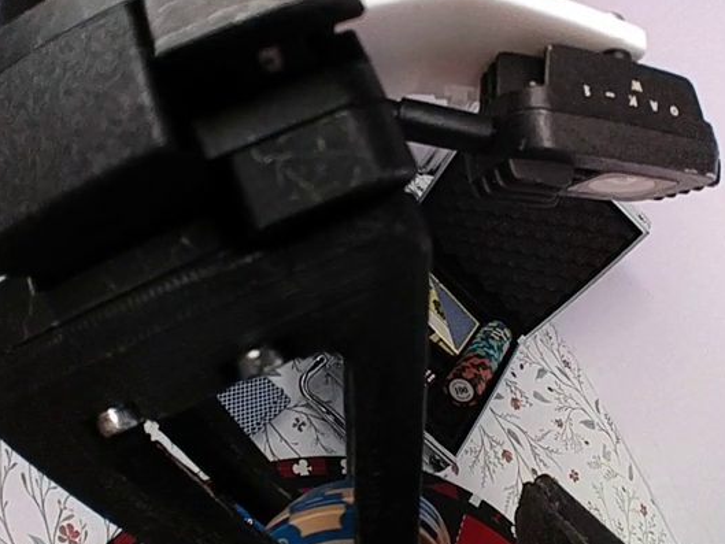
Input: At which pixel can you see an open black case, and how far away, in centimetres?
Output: (533, 255), 47.6 cm
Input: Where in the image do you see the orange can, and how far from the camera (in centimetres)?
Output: Not in frame.
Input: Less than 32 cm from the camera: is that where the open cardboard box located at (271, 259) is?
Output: Not found.
